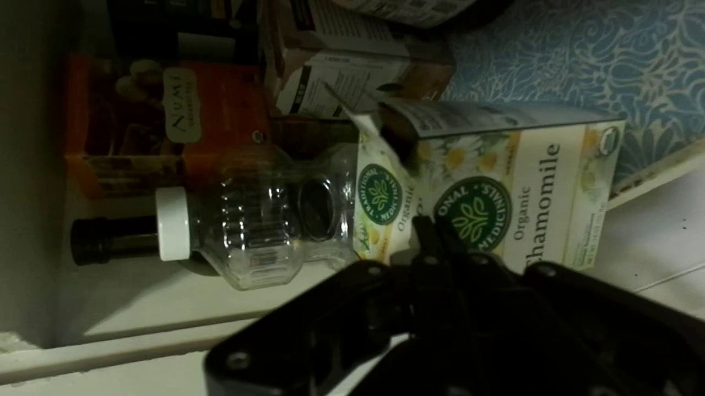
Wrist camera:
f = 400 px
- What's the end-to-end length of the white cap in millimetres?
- Around 39 millimetres
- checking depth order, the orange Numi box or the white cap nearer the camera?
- The white cap
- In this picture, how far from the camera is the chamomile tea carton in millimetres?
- Around 184 millimetres
